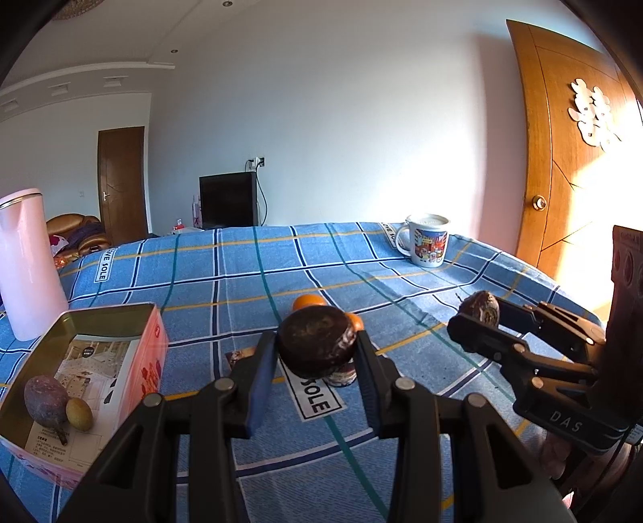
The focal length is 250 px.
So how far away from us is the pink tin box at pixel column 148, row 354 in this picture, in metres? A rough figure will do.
0.17 m

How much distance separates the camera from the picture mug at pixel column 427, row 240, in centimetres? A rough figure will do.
45 cm

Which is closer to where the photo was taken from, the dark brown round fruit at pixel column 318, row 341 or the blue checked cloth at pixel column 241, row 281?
The dark brown round fruit

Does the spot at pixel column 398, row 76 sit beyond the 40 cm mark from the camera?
Yes

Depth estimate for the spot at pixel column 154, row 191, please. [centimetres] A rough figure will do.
321 cm

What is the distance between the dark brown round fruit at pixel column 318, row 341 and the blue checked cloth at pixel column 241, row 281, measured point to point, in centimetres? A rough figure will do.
30 cm

